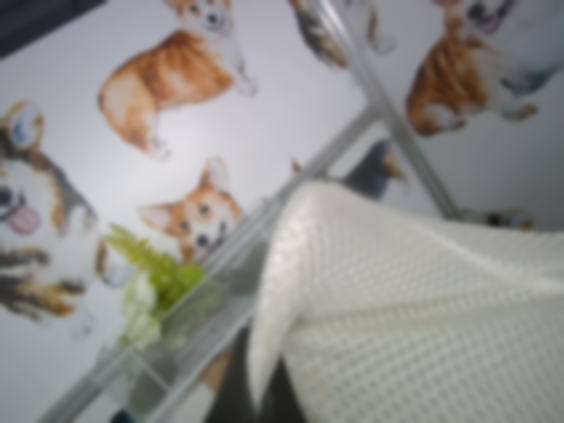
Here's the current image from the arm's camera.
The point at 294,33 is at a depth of sixty centimetres.
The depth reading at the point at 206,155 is fifty-one centimetres.
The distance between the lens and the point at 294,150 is fifty-nine centimetres.
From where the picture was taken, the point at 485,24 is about forty-five centimetres away.
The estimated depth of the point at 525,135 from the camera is fifty-three centimetres.
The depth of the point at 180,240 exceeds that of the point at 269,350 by forty centimetres.
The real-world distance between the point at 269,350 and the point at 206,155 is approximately forty-nine centimetres.
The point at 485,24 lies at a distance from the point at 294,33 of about thirty-eight centimetres.
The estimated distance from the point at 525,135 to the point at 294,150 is forty-six centimetres.
